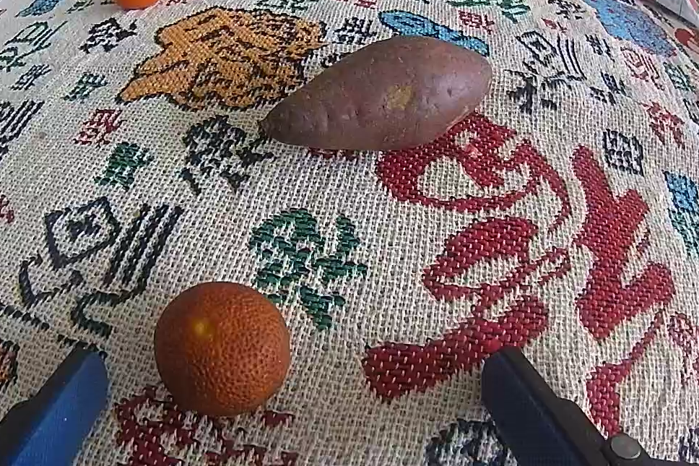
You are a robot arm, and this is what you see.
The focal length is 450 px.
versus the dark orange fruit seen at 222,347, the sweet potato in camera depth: farther
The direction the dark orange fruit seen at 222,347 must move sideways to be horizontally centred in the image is right.
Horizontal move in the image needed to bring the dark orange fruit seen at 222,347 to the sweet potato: right.
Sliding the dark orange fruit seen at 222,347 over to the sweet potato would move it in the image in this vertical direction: up.
